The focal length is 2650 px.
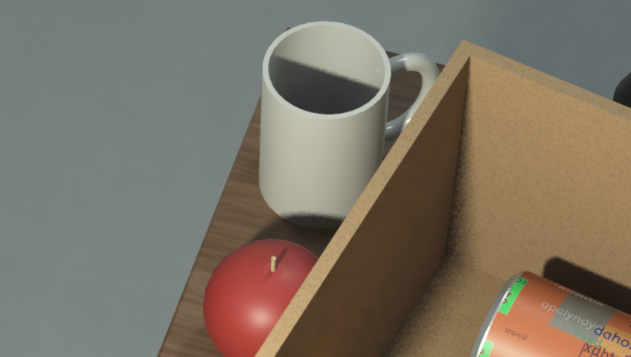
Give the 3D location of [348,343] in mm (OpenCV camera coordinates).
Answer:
(17, 83, 1332)

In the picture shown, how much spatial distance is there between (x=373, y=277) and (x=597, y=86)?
136.7 centimetres

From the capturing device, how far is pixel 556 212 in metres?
1.382

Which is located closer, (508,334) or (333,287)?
(333,287)

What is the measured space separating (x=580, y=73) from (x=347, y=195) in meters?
1.250

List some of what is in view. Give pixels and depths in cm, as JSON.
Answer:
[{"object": "mug", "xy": [327, 148], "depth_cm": 141.2}]

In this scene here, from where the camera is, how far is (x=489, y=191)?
1.397m

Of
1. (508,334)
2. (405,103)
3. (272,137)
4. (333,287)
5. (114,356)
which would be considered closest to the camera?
(333,287)

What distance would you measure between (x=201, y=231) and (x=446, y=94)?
1231 millimetres

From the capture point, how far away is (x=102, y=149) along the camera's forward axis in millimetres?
2584

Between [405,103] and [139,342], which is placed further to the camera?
[139,342]

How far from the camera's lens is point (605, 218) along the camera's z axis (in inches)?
53.80

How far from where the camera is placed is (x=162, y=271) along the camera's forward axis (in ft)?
8.191

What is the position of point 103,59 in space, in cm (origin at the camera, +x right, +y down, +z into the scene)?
(-21.3, -11.9, 265.6)

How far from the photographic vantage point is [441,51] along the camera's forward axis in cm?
268.0

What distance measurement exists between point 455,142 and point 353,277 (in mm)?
123

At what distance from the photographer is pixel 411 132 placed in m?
1.293

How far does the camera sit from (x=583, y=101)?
130.9cm
